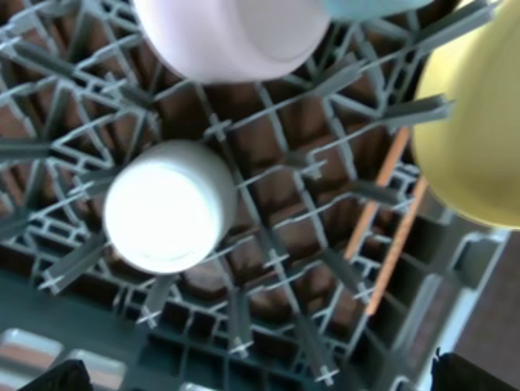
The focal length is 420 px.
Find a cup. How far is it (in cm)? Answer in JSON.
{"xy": [167, 205], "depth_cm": 19.3}
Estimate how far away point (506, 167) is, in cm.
21.9
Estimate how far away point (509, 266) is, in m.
0.33
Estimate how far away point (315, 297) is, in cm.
32.5
